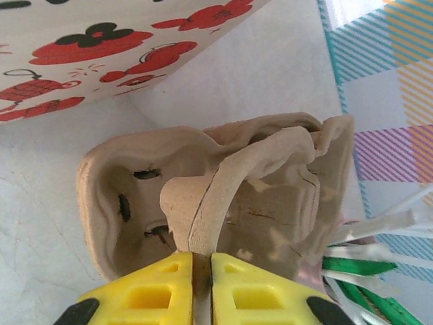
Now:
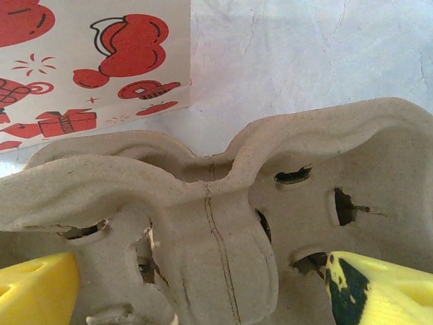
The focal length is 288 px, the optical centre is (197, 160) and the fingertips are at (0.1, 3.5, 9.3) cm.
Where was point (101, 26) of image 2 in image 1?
[158, 47]
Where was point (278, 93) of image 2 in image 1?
[222, 78]
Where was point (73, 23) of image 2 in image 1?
[144, 47]
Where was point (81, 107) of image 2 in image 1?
[80, 95]
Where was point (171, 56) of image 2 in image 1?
[180, 60]
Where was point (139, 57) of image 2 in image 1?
[160, 61]
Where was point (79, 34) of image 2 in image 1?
[139, 53]
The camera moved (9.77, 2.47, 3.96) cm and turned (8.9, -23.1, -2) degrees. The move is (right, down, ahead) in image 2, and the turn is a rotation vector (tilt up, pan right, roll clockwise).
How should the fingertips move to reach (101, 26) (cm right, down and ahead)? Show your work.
In image 1: (158, 47)
Lens distortion: small
Corrected for the turn = (158, 47) rotated by (-8.9, 23.1, 2) degrees = (279, 95)
Disparity in x = 279 − 101 = 178 px
Pixels from centre = 279 − 197 = 82 px
Depth = (focal length × move right − pixels from centre × move ahead) / disparity = (288 × 9.77 − 82 × 3.96) / 178 = (2813.76 − 324.72) / 178 = 2489.04 / 178 = 14.0 cm
Right of the camera = (x − centre x) × depth / focal length = (101 − 197) × 14.0 / 288 = -4.7 cm
Down from the camera = (y − centre y) × depth / focal length = (26 − 160) × 14.0 / 288 = -6.5 cm
Offset = (right, down, depth) − fingertips = (-4.7, -6.5, 14.0) − (0.1, 3.5, 9.3) = (-4.8, -10.0, 4.7) cm
If I closed now, would that point be between the fingertips? no
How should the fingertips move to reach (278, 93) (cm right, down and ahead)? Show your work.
In image 1: (222, 78)
Lens distortion: small
Corrected for the turn = (222, 78) rotated by (-8.9, 23.1, 2) degrees = (350, 121)
Disparity in x = 350 − 278 = 72 px
Pixels from centre = 350 − 197 = 153 px
Depth = (focal length × move right − pixels from centre × move ahead) / disparity = (288 × 9.77 − 153 × 3.96) / 72 = (2813.76 − 605.88) / 72 = 2207.88 / 72 = 30.7 cm
Right of the camera = (x − centre x) × depth / focal length = (278 − 197) × 30.7 / 288 = 8.6 cm
Down from the camera = (y − centre y) × depth / focal length = (93 − 160) × 30.7 / 288 = -7.1 cm
Offset = (right, down, depth) − fingertips = (8.6, -7.1, 30.7) − (0.1, 3.5, 9.3) = (8.5, -10.6, 21.4) cm
If I closed now, would that point be between the fingertips? no
